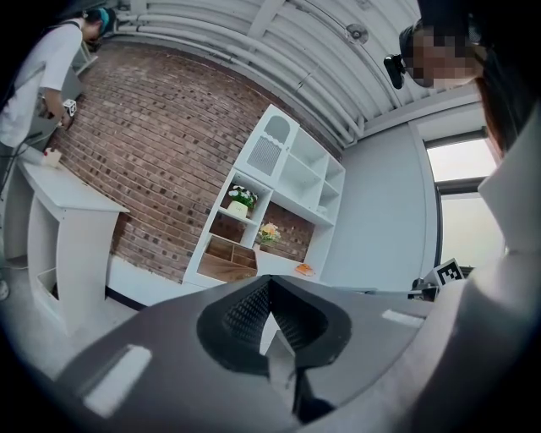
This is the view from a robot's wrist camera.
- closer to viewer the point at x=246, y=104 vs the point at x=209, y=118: the point at x=209, y=118
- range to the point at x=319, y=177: 105 centimeters
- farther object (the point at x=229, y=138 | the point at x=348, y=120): the point at x=348, y=120
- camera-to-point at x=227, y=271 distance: 39 centimeters
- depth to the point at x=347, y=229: 135 centimeters
